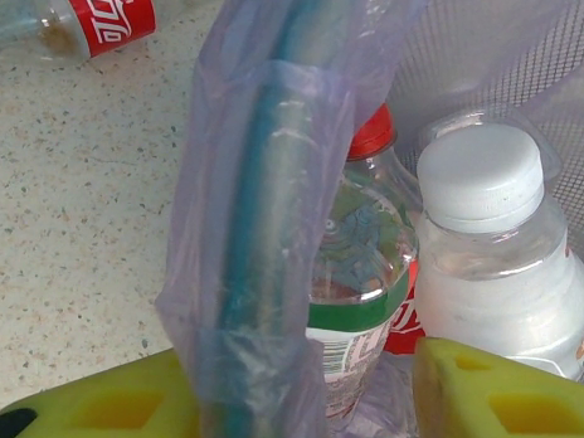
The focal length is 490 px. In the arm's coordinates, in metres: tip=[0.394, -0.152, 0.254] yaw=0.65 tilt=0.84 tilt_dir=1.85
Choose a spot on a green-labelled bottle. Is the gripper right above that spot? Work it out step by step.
Green-labelled bottle: at (351, 259)
Going straight down, the gripper lands at: (187, 340)
Gap right in the image: about 0.027 m
Gap up in the image: about 0.027 m
Image right, in the arm's axes = (cos(yaw), sin(yaw)) = (cos(0.65), sin(0.65)) = (0.796, 0.605)
Image up, in the arm's axes = (-sin(yaw), cos(yaw)) = (-0.605, 0.796)
Move = gap right * image right + gap up * image up = 0.027 * (0.796, 0.605) + 0.027 * (-0.605, 0.796) = (0.005, 0.038) m
Target = tip + move = (0.394, -0.152) + (0.005, 0.038) = (0.399, -0.114) m
Distance to move = sqrt(0.005^2 + 0.038^2) = 0.038 m
Lined up (within 0.02 m)? 0.038 >= 0.02, so no
